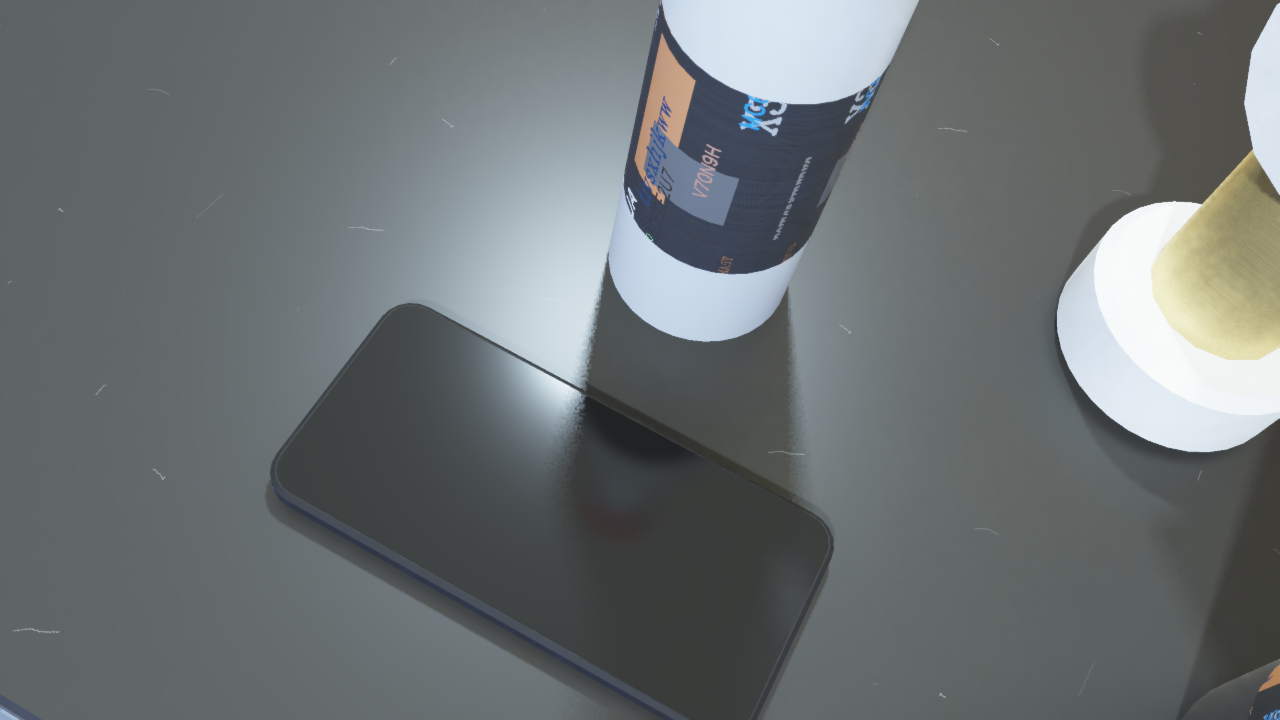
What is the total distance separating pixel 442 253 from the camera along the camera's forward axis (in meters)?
0.39

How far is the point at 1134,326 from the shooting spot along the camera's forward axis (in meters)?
0.37

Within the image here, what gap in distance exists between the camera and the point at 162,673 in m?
0.32

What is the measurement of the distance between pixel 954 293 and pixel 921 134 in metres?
0.07

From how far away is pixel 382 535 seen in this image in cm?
33.5

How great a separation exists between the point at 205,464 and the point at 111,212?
93 mm

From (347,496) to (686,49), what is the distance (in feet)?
0.50

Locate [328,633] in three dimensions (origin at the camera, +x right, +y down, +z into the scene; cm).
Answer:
(-8.4, 7.4, 32.8)

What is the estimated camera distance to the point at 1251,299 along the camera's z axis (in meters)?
0.34

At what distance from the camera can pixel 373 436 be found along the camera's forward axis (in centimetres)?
34.8

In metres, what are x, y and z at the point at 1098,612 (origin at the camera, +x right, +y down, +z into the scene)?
(0.136, 0.075, 0.362)

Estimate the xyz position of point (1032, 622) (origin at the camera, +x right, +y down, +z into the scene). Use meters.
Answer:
(0.115, 0.077, 0.358)

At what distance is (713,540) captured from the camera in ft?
1.14

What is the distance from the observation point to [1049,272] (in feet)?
1.38

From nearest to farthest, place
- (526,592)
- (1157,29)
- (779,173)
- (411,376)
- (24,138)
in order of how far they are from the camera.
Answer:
(779,173)
(526,592)
(411,376)
(24,138)
(1157,29)

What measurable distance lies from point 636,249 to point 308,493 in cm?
11.8

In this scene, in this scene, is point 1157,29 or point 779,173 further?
point 1157,29

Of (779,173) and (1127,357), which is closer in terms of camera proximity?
(779,173)

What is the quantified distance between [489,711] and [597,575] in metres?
0.05

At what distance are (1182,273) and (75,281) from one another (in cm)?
33.2

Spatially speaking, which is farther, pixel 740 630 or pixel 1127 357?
pixel 1127 357

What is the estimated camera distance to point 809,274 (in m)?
0.41

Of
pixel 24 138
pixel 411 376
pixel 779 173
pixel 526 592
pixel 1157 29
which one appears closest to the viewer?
pixel 779 173
